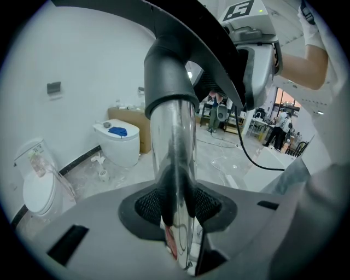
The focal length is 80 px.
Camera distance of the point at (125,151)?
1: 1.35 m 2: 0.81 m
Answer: 2
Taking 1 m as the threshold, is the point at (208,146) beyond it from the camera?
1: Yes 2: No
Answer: 1
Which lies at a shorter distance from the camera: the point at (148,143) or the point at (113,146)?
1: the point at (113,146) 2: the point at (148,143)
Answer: 1
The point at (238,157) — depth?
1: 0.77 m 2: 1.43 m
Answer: 2
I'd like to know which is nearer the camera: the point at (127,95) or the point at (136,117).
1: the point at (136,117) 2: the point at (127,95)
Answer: 1
